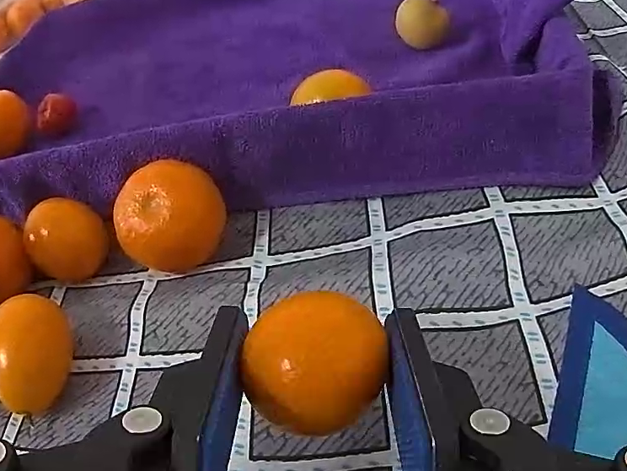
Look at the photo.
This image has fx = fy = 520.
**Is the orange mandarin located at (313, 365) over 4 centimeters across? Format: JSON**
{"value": false}

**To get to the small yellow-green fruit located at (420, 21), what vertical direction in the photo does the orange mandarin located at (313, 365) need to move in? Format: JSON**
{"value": "up"}

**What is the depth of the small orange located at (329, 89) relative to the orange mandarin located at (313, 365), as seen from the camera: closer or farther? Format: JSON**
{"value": "farther"}

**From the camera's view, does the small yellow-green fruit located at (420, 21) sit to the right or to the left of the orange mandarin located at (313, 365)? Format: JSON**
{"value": "right"}

